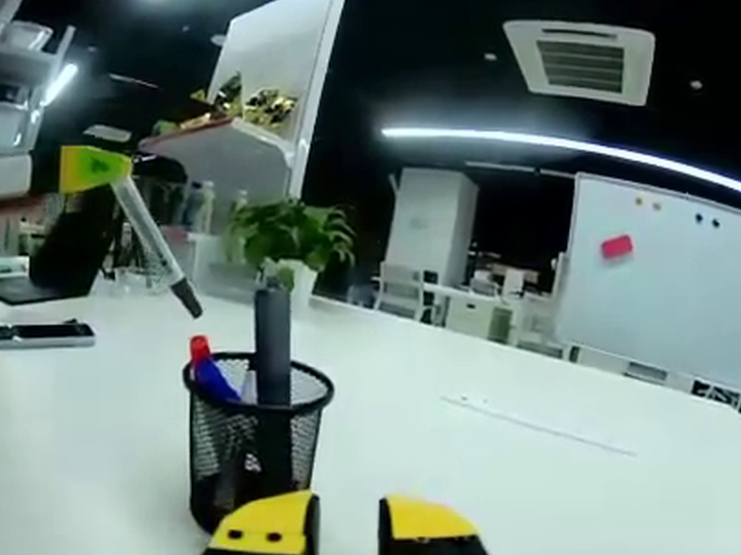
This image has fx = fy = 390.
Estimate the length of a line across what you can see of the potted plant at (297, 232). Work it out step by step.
Real size ≈ 23.9 cm
Edges: (259, 271), (321, 209)
Size in pixels = √((321 - 259)² + (271 - 209)²) = 88 px
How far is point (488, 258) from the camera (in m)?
5.522
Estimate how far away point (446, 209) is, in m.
5.247
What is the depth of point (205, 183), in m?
1.146
